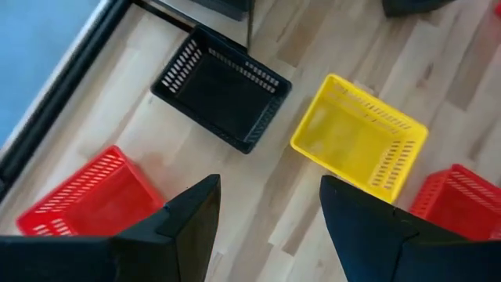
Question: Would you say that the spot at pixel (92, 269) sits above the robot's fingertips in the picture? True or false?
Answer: False.

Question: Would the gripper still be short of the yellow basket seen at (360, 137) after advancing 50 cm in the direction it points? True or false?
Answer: false

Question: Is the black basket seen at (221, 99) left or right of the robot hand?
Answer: Relative to the gripper, the black basket seen at (221, 99) is on the left.

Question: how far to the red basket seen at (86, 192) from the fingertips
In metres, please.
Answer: Right now, the red basket seen at (86, 192) is 0.359 m from the gripper tips.

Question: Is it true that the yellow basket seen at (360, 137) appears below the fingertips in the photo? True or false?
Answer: False.

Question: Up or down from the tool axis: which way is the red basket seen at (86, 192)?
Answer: To aim directly at the red basket seen at (86, 192), the end effector must shift, in its own frame, down.

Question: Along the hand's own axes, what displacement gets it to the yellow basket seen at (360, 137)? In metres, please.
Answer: The fingertips will meet the yellow basket seen at (360, 137) after a gripper-frame move of 0.153 m to the right, 0.067 m down and 0.269 m forward.

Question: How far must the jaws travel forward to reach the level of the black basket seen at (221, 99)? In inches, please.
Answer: The forward distance from the fingertips along the gripper's axis to the black basket seen at (221, 99) is 11.2 in.

